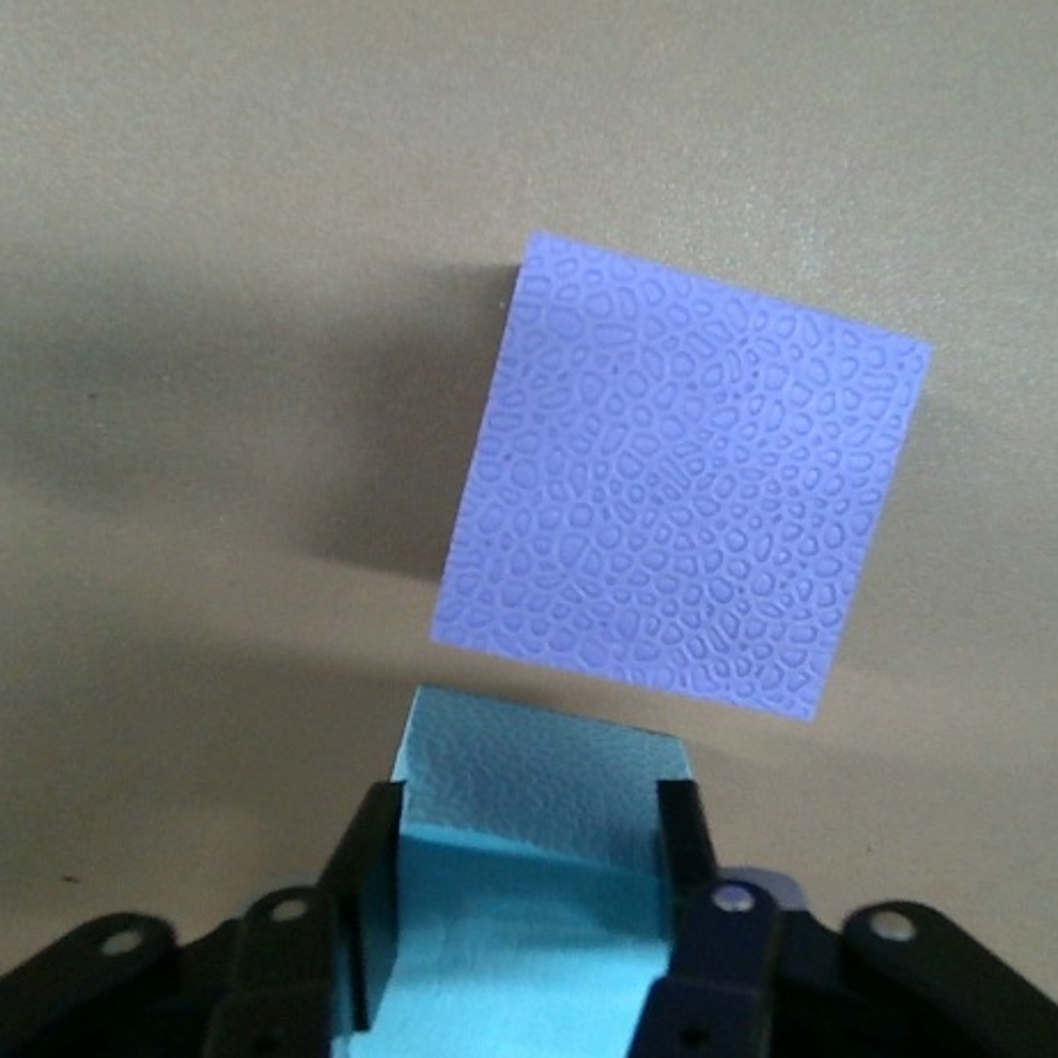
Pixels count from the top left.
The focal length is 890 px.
[INFO] the purple block width (real) (inches): 2
